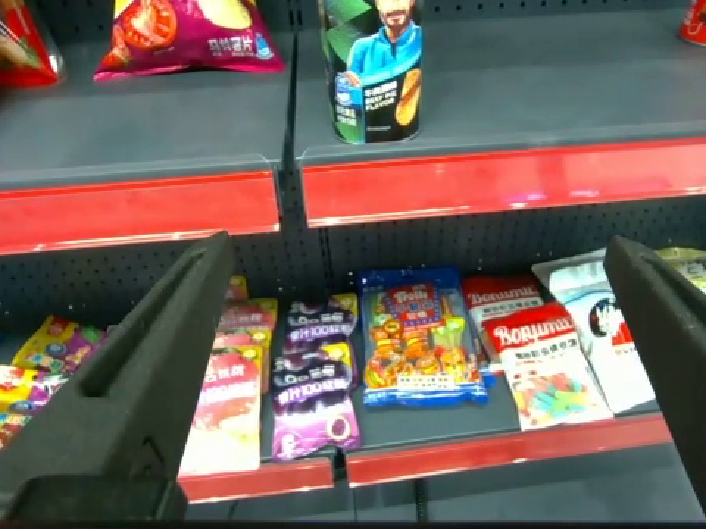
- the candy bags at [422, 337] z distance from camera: 68 cm.
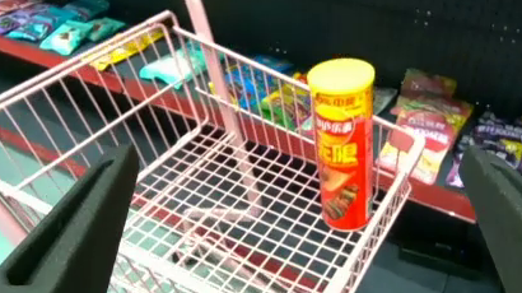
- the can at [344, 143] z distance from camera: 45 cm.
